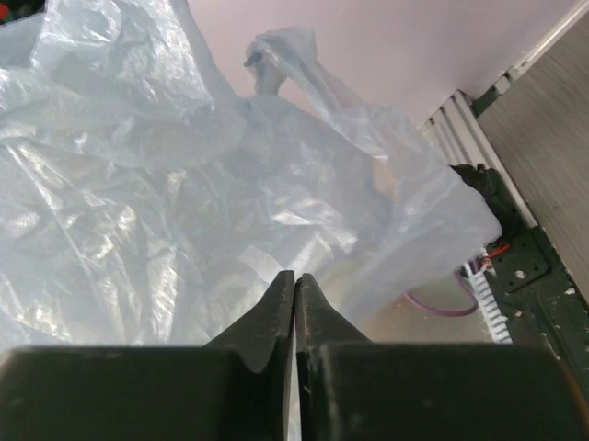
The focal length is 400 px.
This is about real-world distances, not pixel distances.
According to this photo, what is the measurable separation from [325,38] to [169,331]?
627 mm

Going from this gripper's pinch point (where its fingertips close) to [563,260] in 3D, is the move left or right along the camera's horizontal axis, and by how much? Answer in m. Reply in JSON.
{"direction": "right", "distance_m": 0.345}

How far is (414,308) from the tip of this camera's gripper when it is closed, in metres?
0.585

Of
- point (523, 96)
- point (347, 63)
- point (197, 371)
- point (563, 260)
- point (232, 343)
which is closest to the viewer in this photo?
point (197, 371)

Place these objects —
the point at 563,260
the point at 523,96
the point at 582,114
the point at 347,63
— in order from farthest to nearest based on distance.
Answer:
the point at 347,63 → the point at 523,96 → the point at 582,114 → the point at 563,260

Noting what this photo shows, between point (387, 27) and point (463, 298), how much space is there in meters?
0.461

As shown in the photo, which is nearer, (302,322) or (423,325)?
(302,322)

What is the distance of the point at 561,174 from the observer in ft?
1.749

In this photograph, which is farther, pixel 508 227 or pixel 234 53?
pixel 234 53

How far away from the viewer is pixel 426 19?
656 millimetres

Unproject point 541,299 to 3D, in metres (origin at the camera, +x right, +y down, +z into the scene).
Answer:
(0.321, 0.103, 0.505)

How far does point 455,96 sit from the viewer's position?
30.08 inches

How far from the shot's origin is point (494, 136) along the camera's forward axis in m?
0.656

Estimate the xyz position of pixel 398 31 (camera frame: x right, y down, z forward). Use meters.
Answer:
(0.175, -0.319, 0.669)

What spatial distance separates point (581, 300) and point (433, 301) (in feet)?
0.763

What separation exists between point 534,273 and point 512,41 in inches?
16.61

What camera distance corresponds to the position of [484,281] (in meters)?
0.587

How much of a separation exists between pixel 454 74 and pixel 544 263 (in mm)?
400

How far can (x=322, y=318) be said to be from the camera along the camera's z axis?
0.301 ft

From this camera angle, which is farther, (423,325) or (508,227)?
(423,325)

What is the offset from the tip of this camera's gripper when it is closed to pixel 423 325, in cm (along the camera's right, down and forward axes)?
(21.4, 15.4, 49.9)

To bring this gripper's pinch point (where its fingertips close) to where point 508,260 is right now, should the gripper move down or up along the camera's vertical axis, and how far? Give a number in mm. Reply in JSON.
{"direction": "down", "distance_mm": 37}

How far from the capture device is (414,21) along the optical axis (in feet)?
2.155

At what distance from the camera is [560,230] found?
0.512 m

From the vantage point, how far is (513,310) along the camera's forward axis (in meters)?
0.535

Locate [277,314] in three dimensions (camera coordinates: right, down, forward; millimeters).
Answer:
(-4, 23, 95)

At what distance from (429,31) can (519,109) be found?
7.84 inches
